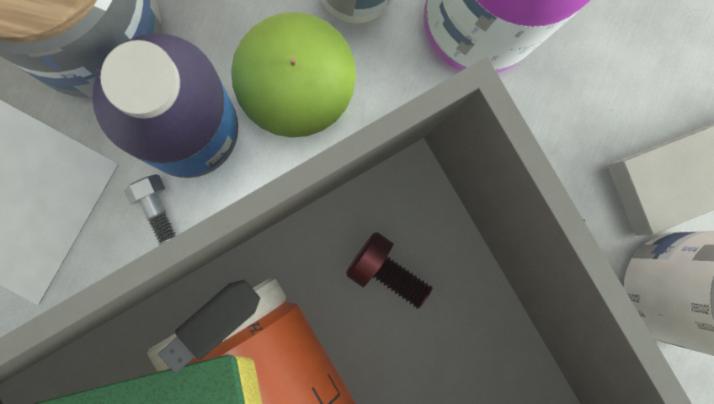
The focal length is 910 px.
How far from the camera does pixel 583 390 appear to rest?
0.497 meters

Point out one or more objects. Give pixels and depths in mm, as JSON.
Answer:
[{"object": "bolt", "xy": [386, 271], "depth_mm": 501}, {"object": "plug", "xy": [210, 325], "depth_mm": 398}, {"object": "bottle", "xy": [165, 105], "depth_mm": 372}]

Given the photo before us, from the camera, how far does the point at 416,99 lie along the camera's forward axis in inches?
14.16

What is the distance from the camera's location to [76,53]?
1.366 feet

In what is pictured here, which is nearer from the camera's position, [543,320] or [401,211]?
[543,320]

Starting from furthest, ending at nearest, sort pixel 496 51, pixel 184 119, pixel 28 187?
pixel 28 187, pixel 496 51, pixel 184 119

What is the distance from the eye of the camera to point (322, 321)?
0.519 m

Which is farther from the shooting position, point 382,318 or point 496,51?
point 382,318

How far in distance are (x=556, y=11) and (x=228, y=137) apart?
18.4 centimetres

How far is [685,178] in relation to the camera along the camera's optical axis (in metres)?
0.511

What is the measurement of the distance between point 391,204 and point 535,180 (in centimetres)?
17.2

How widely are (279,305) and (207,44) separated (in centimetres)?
16.5

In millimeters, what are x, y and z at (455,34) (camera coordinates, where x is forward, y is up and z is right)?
(476, 88, 52)

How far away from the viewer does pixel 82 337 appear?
0.511 meters

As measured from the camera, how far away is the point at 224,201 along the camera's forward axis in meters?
0.522

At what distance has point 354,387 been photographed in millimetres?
519

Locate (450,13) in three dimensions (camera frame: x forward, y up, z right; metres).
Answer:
(0.462, 0.096, 0.048)

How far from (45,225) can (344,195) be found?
0.561 feet
